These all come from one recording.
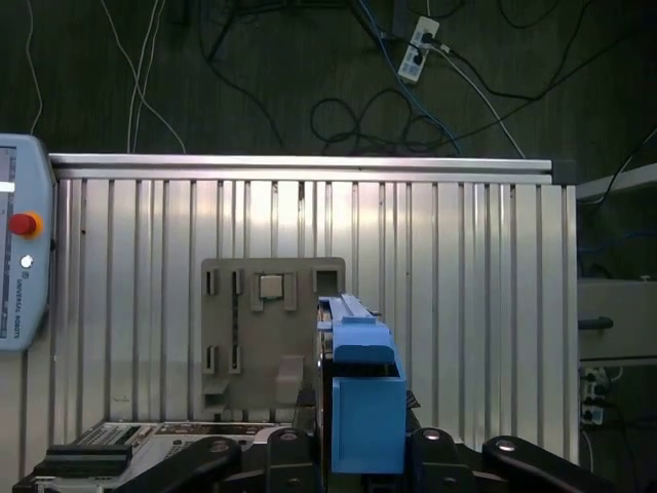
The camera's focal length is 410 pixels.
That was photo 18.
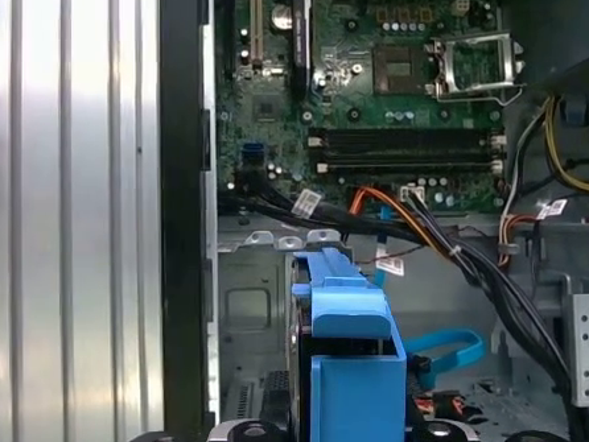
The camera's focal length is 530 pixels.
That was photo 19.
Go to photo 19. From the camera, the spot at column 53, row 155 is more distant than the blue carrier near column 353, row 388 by 31.8cm.
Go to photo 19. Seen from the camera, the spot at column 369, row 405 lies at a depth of 11.1cm.
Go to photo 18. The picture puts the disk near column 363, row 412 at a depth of 11.1cm.
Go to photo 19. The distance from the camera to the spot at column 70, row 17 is 43.1cm.
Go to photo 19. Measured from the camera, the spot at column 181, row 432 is 25.9cm away.
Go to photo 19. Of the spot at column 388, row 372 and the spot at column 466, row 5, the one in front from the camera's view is the spot at column 388, row 372.
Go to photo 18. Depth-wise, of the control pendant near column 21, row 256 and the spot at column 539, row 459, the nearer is the spot at column 539, row 459.
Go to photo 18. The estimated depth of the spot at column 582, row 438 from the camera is 143.5cm.
